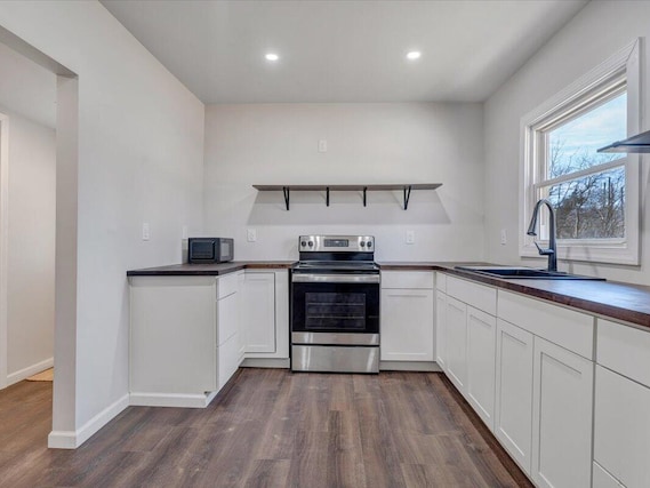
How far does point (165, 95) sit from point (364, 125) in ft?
5.74

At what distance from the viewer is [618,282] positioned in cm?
158

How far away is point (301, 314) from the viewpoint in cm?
271

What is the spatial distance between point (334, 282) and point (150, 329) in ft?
4.36

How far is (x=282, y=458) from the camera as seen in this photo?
1.65 metres

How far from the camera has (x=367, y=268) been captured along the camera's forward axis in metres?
2.71

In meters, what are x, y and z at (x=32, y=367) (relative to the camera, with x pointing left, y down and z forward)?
(2.44, 1.03, 2.80)

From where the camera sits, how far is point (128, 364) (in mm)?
2163

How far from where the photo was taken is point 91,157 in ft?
5.99

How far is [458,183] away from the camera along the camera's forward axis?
322 centimetres

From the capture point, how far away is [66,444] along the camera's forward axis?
5.64 feet

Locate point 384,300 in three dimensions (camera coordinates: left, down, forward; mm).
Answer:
(-484, 455, 2716)

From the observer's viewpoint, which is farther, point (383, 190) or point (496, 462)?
point (383, 190)

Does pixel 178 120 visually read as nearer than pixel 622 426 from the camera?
No

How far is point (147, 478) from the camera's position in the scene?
151cm

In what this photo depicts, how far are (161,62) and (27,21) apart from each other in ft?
3.63

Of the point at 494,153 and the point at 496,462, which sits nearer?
the point at 496,462

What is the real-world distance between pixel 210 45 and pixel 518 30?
6.51ft

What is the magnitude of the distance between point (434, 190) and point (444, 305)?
123 cm

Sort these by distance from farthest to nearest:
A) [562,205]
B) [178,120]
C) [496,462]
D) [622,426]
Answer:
[178,120], [562,205], [496,462], [622,426]

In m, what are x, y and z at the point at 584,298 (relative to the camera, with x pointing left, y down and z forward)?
(-0.84, 0.18, 1.08)

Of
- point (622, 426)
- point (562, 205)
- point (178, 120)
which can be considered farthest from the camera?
point (178, 120)

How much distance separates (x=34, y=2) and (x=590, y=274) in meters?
3.05
